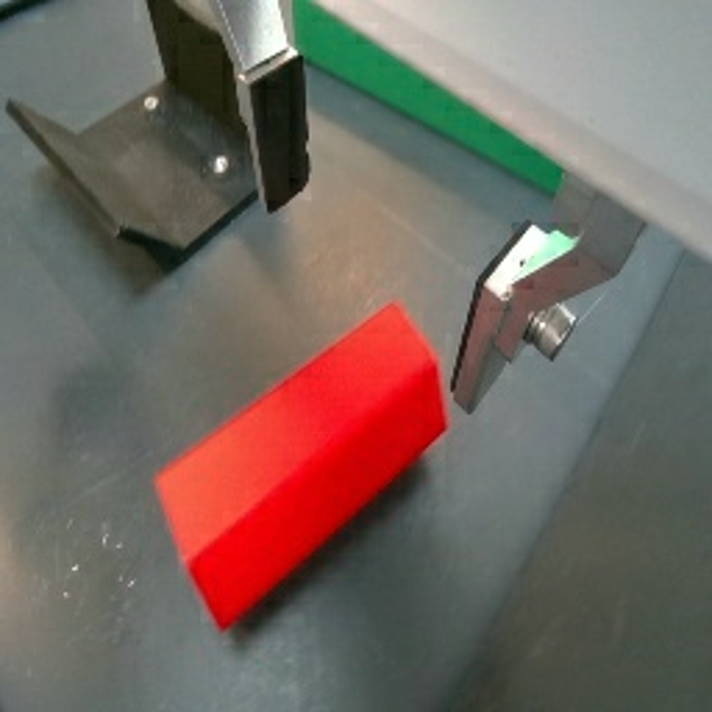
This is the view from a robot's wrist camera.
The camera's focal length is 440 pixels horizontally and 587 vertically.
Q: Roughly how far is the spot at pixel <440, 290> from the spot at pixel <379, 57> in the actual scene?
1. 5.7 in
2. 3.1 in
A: 1
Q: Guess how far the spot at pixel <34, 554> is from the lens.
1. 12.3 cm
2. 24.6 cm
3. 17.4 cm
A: 3
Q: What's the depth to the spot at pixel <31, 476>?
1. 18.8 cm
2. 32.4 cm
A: 1
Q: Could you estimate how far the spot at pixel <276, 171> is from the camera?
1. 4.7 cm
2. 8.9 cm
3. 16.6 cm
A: 3
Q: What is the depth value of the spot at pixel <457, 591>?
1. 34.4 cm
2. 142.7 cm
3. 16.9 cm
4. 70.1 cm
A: 3
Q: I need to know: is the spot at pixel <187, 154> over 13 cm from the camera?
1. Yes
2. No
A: 1
